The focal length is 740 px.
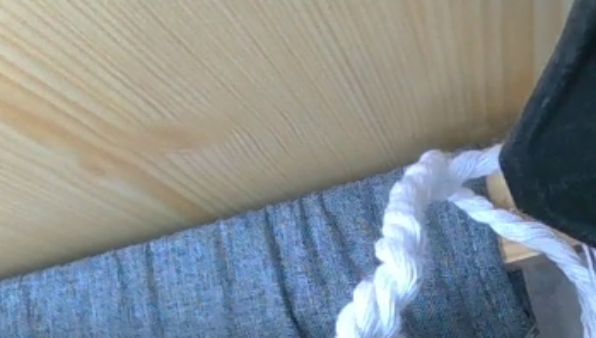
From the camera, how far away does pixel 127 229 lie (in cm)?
20.6

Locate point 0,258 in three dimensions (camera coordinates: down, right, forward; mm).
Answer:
(25, -80, 210)

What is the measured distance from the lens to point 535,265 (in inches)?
6.75

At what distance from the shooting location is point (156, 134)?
0.158 metres

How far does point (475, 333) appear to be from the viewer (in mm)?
172

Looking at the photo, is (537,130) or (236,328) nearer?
(537,130)

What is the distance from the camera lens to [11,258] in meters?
0.211

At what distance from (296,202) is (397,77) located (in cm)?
5.4

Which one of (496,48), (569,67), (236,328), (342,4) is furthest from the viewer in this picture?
(236,328)

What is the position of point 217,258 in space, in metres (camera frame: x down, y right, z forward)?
(0.024, -0.020, 0.194)

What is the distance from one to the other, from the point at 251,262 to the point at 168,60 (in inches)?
2.86

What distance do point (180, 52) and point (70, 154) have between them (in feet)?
0.142

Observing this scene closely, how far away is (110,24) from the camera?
0.121m

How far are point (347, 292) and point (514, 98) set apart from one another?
62 mm

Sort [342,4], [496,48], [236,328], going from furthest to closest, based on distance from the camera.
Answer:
[236,328] > [496,48] > [342,4]

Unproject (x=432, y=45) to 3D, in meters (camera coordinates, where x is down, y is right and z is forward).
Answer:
(-0.024, 0.026, 0.142)

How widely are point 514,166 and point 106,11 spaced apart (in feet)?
0.225

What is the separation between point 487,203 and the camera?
0.566 feet

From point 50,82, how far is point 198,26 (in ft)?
0.095

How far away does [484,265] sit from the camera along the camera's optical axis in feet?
0.566

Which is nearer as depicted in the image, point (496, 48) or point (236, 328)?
point (496, 48)

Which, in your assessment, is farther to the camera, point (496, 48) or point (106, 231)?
point (106, 231)

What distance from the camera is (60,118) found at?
5.75 inches
